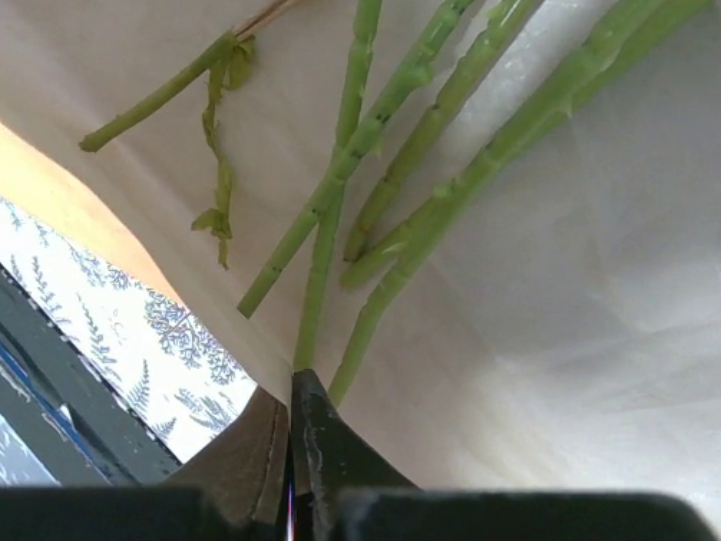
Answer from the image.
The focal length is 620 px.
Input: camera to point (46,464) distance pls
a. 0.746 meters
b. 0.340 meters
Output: b.
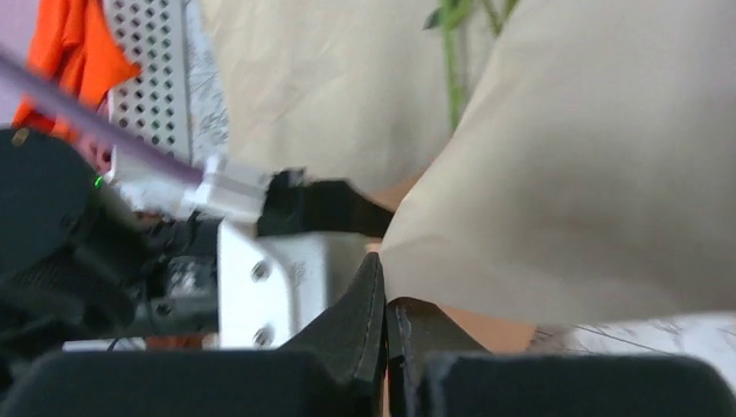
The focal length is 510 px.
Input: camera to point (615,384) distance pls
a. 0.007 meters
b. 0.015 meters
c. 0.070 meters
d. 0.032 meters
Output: d.
